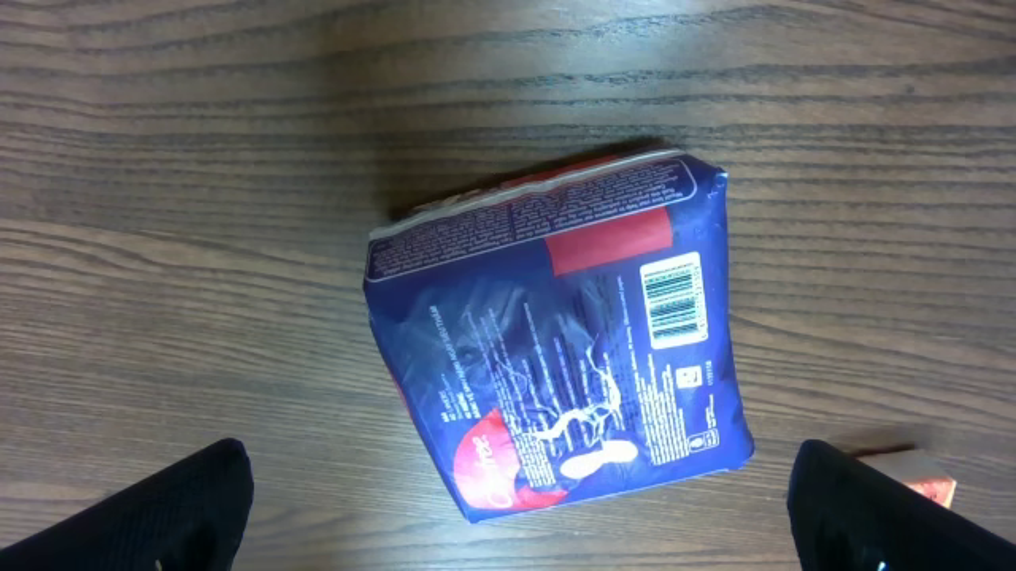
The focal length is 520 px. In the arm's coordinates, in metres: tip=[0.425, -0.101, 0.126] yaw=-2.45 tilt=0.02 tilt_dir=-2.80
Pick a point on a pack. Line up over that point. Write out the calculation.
Pack: pixel (545, 284)
Where the gripper would land: (502, 289)
Gap right in the picture ≈ 0.013 m
Gap up in the picture ≈ 0.002 m
Picture right, in the arm's axes = (cos(yaw), sin(yaw)) = (cos(-2.45), sin(-2.45)) = (-0.770, -0.638)
Picture up, in the arm's axes = (-sin(yaw), cos(yaw)) = (0.638, -0.770)
Move = gap right × picture right + gap up × picture up = 0.013 × (-0.770, -0.638) + 0.002 × (0.638, -0.770) = (-0.009, -0.010) m
Goal = tip + move = (0.425, -0.101) + (-0.009, -0.010) = (0.416, -0.111) m
Length of the move = √((-0.009)² + (-0.010)²) = 0.013 m
Lined up already (within 0.02 m)? 0.013 < 0.02, so yes
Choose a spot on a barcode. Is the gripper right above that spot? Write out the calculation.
Barcode: pixel (672, 276)
Where the gripper would land: (502, 289)
Gap right in the picture ≈ 0.052 m
Gap up in the picture ≈ 0.005 m
Picture right, in the arm's axes = (cos(yaw), sin(yaw)) = (cos(-2.45), sin(-2.45)) = (-0.770, -0.638)
Picture up, in the arm's axes = (-sin(yaw), cos(yaw)) = (0.638, -0.770)
Move = gap right × picture right + gap up × picture up = 0.052 × (-0.770, -0.638) + 0.005 × (0.638, -0.770) = (-0.037, -0.037) m
Goal = tip + move = (0.425, -0.101) + (-0.037, -0.037) = (0.388, -0.138) m
Length of the move = √((-0.037)² + (-0.037)²) = 0.052 m
Lined up (within 0.02 m)? 0.052 ≥ 0.02, so no
